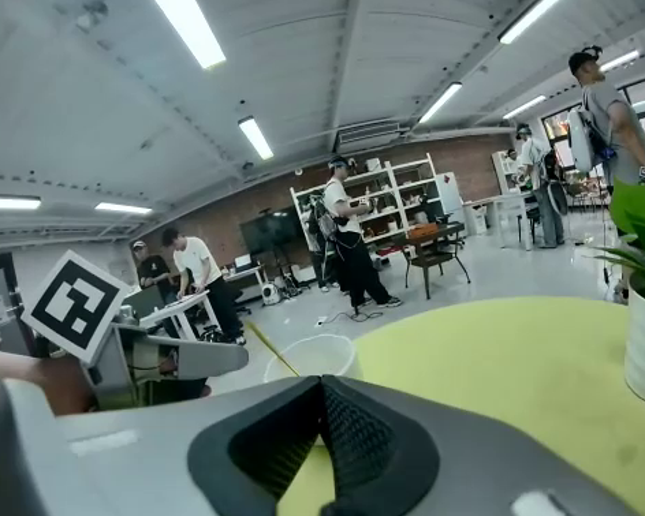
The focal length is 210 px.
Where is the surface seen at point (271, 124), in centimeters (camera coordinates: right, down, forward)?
(-80.7, -214.4, 298.1)

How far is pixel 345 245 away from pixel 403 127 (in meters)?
3.437

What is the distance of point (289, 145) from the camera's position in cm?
379.4

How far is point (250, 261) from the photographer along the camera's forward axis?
13.742 ft

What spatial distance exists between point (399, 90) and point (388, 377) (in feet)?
13.042

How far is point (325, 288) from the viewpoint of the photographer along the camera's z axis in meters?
3.521

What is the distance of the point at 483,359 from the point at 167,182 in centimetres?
470.9

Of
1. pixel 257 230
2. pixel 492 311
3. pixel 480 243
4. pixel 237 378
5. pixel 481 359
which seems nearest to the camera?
pixel 481 359

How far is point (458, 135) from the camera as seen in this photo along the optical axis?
404.8 cm

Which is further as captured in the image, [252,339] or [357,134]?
[357,134]

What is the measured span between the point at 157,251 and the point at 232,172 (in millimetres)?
2814

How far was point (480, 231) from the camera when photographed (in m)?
3.868

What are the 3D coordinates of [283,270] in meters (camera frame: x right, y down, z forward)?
(-0.852, 0.279, 4.447)

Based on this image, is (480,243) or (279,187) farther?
(279,187)

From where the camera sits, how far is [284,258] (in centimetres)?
447.3

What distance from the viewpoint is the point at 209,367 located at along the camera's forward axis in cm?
14.5

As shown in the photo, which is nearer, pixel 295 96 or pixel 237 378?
pixel 237 378

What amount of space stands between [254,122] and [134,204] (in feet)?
10.134

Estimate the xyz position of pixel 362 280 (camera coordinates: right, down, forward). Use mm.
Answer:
(427, 236, 2143)

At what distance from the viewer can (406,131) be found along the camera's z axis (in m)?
3.842

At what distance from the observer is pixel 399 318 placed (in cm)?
175.6

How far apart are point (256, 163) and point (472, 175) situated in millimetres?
4870

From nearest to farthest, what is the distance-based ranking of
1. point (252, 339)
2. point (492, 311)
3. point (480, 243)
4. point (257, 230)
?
point (492, 311) → point (252, 339) → point (480, 243) → point (257, 230)
